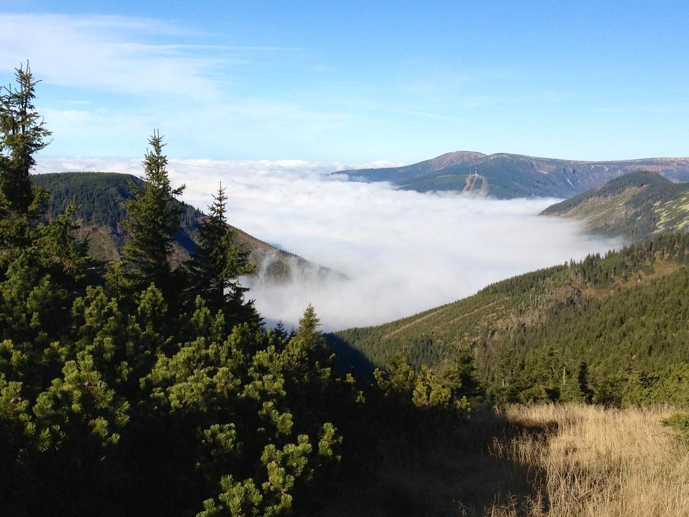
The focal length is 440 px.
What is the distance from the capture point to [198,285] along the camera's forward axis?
81.2 feet

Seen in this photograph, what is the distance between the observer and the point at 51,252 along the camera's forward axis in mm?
19438

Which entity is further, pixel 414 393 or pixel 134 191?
pixel 134 191

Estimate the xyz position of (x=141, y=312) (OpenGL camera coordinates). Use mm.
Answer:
(-5378, -1436, -11703)

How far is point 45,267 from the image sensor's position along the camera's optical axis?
1830 cm

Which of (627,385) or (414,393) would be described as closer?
(414,393)

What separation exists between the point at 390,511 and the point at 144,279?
777 inches

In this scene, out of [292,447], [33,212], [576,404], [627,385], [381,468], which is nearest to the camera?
[292,447]

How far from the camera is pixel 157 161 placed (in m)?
24.3

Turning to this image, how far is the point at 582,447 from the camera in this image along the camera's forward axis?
984 centimetres

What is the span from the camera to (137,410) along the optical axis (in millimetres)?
5961

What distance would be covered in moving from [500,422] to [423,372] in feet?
24.7

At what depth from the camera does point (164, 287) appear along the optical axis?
2359 cm

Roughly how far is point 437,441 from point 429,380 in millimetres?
6581

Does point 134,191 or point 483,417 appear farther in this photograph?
point 134,191

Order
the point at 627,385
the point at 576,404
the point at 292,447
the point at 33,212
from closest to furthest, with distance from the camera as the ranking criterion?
the point at 292,447 < the point at 576,404 < the point at 33,212 < the point at 627,385

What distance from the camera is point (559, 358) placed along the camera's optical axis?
76500 millimetres

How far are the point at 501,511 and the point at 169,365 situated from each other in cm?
575

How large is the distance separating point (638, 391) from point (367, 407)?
36.0m

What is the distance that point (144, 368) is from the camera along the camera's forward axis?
7.88 metres

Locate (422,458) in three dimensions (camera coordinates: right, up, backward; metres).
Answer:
(1.85, -4.70, -10.41)

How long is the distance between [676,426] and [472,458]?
4.23 meters

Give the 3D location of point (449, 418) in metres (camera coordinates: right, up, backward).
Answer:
(3.10, -4.73, -13.06)
